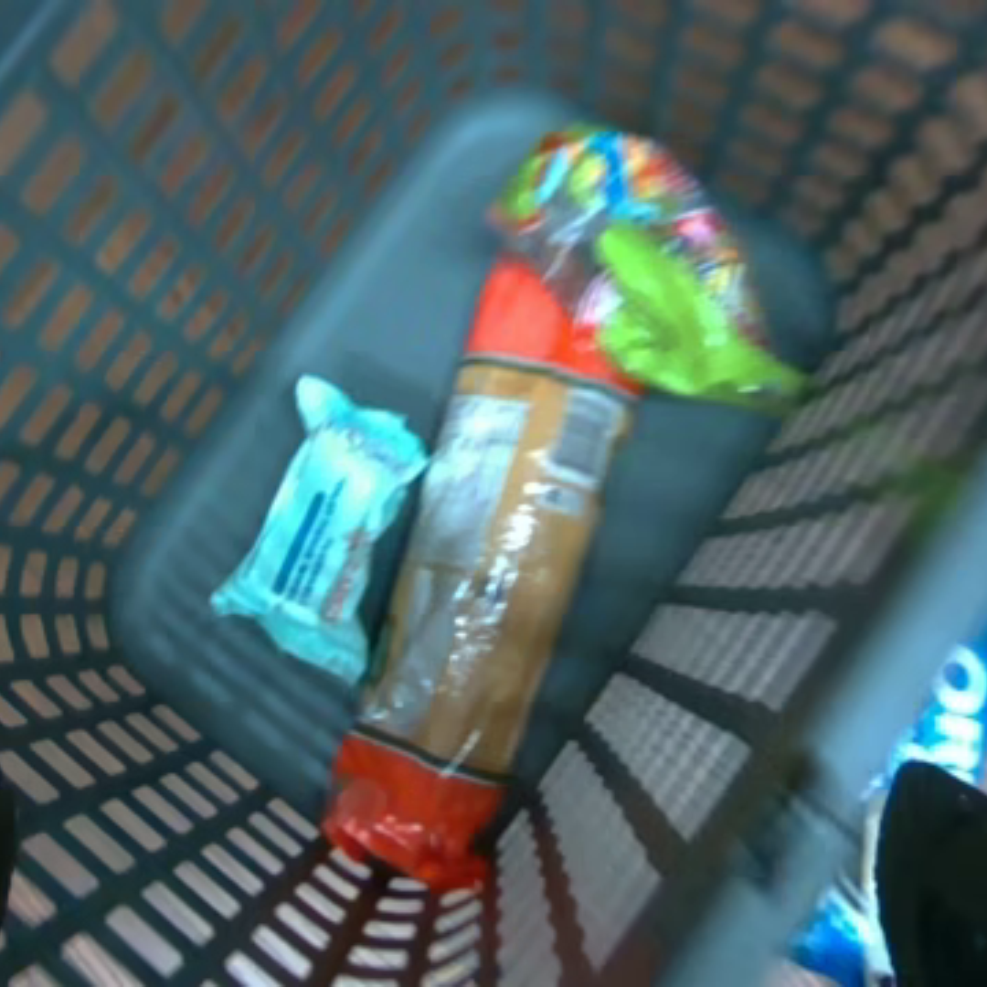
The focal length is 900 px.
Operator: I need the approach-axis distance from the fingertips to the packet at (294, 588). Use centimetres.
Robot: about 26.9 cm
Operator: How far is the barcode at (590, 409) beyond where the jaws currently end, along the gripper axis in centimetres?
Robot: about 31.0 cm
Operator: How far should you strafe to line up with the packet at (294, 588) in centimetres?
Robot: left: 6.2 cm
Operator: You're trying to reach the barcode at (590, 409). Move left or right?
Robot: right
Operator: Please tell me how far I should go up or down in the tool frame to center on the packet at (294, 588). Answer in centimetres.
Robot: down: 14.0 cm
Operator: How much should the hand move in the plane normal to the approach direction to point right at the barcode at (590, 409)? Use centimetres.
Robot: right: 7.1 cm, then down: 7.1 cm
